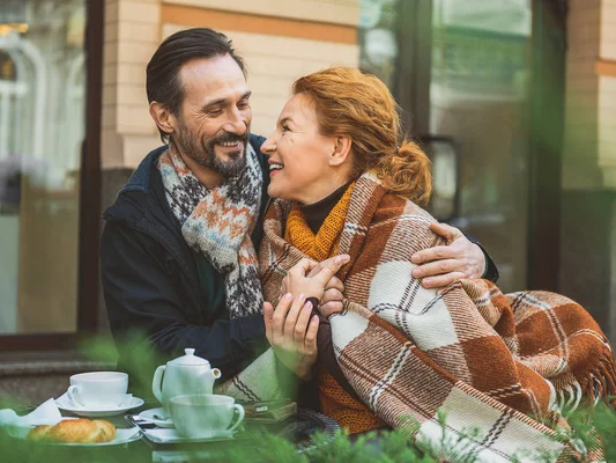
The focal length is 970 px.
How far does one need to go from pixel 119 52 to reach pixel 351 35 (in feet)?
5.04

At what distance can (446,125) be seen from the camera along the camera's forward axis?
7014 mm

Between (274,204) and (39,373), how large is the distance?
9.63 feet

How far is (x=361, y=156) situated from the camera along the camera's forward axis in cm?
260

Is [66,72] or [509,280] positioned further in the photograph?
[509,280]

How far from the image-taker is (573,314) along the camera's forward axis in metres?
2.55

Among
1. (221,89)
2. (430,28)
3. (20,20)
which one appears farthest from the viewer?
(430,28)

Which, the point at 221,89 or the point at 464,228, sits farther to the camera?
the point at 464,228

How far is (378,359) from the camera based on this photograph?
221 cm

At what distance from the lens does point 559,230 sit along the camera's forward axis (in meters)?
7.29

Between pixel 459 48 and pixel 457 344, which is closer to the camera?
pixel 457 344

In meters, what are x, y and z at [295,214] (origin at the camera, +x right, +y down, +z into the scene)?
(-0.03, -0.04, 2.62)

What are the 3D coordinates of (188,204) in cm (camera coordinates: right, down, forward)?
(-33, -7, 269)

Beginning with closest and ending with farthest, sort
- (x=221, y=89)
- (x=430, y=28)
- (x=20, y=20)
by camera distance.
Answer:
1. (x=221, y=89)
2. (x=20, y=20)
3. (x=430, y=28)

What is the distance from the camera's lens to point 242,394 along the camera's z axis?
2.31 metres

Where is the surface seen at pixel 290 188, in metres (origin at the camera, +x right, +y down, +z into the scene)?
(-0.05, -0.11, 2.54)

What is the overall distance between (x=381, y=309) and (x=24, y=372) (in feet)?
11.2

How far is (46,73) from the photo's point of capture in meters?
5.71

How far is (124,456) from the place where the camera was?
69cm

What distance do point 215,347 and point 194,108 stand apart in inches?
29.8

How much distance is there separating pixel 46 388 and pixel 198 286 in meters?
2.91

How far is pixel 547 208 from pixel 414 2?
184 centimetres

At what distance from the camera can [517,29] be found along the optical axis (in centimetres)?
728
